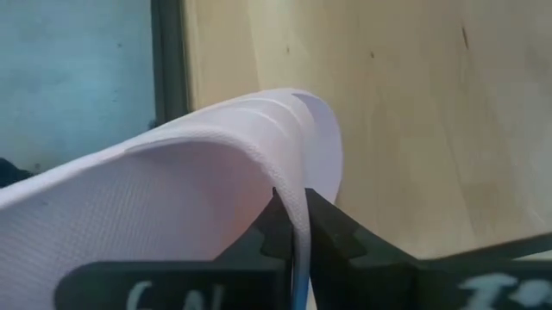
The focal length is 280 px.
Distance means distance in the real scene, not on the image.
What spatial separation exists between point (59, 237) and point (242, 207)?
70 mm

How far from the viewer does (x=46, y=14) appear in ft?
3.207

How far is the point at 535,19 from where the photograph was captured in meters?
0.247

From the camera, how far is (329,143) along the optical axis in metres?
0.197

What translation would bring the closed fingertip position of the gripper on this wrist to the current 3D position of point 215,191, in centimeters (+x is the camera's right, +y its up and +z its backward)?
(-3.8, 0.1, -1.6)

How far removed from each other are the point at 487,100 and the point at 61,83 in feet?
3.822

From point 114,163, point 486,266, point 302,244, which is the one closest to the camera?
point 486,266

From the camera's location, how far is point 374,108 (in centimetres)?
21.7

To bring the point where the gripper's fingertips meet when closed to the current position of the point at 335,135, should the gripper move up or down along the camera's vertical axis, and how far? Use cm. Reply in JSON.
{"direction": "up", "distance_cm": 3.1}

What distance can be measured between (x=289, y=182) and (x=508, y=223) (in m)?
0.212

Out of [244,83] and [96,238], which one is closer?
[96,238]

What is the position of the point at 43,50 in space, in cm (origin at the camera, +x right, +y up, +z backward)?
(-79.9, 35.6, -95.2)

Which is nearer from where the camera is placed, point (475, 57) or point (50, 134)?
point (475, 57)

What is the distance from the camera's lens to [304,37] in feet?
0.743

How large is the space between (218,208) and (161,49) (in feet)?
0.478

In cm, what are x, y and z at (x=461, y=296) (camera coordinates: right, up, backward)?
(2.4, -1.8, -3.5)

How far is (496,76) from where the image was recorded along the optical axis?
0.231 meters

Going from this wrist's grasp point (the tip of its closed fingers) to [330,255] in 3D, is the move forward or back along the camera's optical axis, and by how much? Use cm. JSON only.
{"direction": "back", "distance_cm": 4.3}

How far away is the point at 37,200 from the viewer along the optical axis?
9.6 centimetres

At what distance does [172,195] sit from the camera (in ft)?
0.393

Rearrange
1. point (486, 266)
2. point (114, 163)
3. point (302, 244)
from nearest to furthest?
point (486, 266)
point (302, 244)
point (114, 163)

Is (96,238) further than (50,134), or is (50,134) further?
(50,134)

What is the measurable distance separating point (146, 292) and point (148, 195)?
88 millimetres

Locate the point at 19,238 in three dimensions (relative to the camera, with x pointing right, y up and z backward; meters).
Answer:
(-0.088, -0.029, -0.095)

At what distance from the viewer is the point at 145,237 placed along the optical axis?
0.117m

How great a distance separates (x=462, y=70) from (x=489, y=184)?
9.5 centimetres

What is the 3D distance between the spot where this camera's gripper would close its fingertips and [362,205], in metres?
0.107
